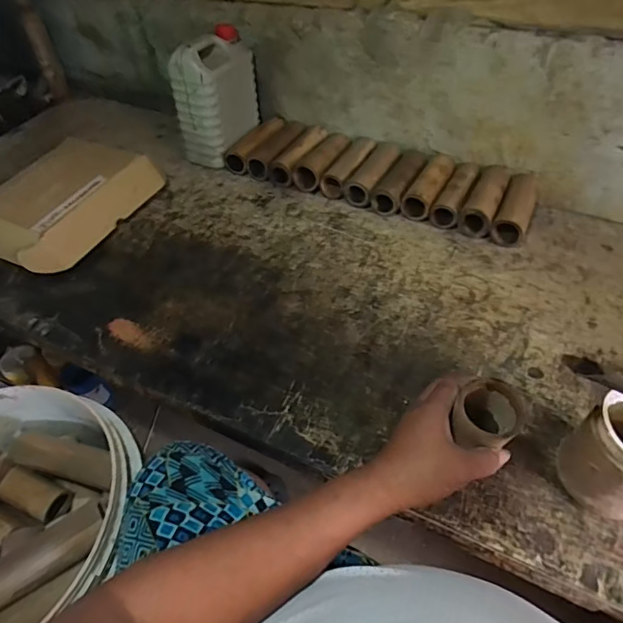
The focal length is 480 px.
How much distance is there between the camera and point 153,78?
49.11 inches

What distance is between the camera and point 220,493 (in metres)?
0.567

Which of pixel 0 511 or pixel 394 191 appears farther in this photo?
pixel 394 191

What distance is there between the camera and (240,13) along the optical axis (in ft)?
3.267

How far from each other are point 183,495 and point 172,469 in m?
0.041

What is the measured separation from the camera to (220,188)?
100.8cm

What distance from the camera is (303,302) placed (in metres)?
0.776

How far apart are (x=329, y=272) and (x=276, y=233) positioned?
0.476 feet

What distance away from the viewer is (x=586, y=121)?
2.676 ft

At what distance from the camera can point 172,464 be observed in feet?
1.935

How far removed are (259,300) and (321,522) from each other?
44.2cm

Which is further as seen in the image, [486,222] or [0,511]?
[486,222]

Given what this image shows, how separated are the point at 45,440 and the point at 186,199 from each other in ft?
1.694

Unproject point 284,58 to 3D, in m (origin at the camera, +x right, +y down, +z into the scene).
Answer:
(-0.056, -0.533, 1.020)

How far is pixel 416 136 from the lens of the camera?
985mm

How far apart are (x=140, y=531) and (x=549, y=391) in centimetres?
53.4

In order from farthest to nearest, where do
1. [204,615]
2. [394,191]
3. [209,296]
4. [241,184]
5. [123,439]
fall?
[241,184], [394,191], [209,296], [123,439], [204,615]

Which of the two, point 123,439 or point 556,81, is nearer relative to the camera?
point 123,439

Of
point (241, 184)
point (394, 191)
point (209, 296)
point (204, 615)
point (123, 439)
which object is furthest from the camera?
point (241, 184)

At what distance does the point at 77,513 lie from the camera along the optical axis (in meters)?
0.636

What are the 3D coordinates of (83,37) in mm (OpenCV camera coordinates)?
(-586, -702, 1243)

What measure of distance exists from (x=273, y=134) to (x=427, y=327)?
57.7cm

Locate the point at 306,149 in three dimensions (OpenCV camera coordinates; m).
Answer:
(-0.011, -0.338, 1.011)
